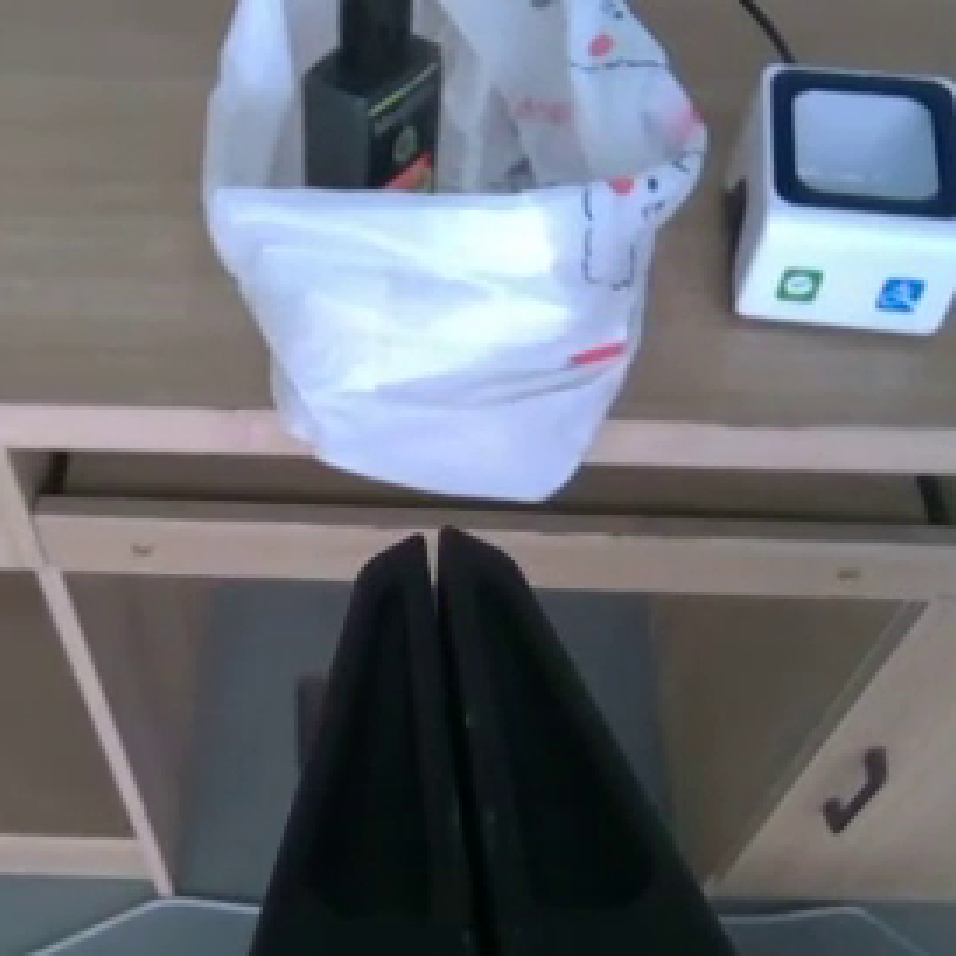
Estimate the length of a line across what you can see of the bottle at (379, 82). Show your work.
True span ≈ 6.1 cm
Edges: (306, 82), (439, 82)
Span in pixels = 439 - 306 = 133 px
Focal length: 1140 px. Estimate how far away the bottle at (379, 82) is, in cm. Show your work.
Distance = focal length · true span / span in pixels = 1140 · 6.1 / 133 = 52.3 cm
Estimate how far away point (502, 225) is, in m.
0.45
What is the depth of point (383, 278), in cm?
46.8
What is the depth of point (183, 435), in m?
0.54
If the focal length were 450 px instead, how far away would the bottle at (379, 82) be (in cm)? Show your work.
Distance = focal length · true span / span in pixels = 450 · 6.1 / 133 = 20.6 cm
